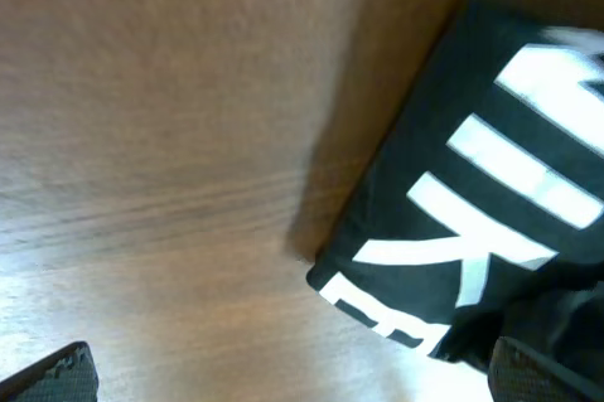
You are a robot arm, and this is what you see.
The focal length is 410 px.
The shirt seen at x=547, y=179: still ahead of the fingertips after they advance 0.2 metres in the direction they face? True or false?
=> False.
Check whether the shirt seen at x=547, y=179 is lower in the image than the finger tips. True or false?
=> False.
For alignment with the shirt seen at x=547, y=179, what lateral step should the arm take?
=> That's 106 millimetres right.
